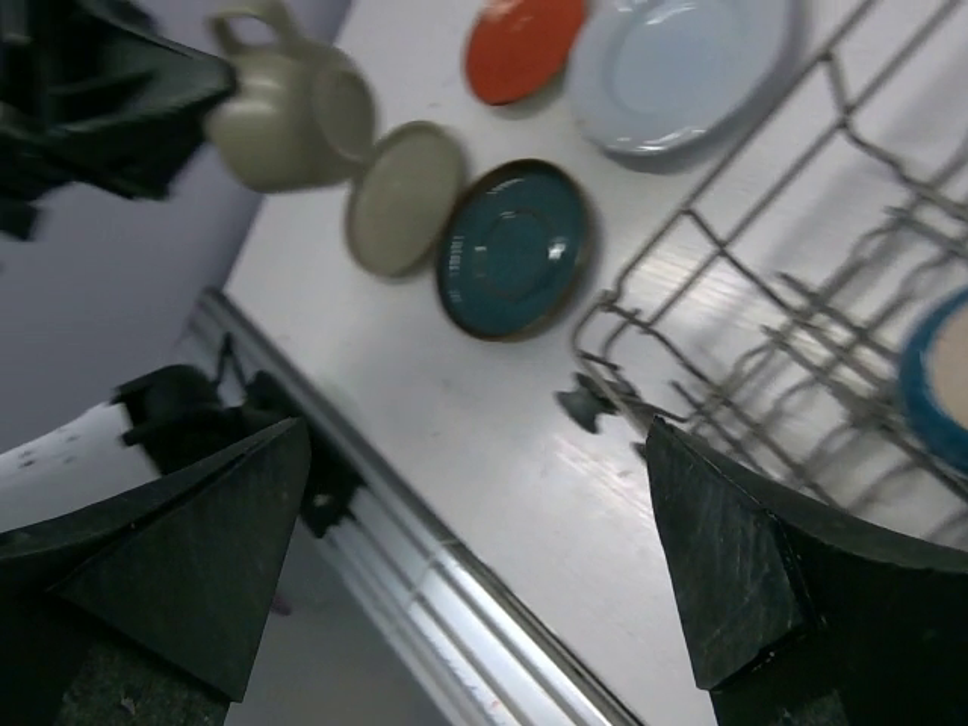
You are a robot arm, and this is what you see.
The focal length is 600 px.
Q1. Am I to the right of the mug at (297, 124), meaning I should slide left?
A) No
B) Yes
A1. B)

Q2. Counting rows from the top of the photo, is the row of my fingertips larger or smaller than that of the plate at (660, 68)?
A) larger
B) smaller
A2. A)

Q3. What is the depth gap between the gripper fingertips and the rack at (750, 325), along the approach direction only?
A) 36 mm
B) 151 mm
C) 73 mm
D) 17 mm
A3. B)

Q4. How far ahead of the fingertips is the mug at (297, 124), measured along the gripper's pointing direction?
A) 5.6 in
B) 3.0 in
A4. A)

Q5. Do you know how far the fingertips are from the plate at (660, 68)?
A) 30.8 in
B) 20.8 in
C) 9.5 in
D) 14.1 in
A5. D)

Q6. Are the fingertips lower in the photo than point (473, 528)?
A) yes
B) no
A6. B)

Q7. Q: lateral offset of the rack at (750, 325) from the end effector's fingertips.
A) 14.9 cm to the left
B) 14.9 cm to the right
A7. B)

